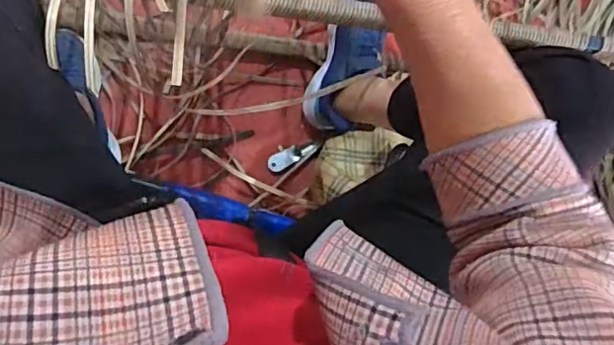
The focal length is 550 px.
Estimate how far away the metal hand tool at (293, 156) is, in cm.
92.0
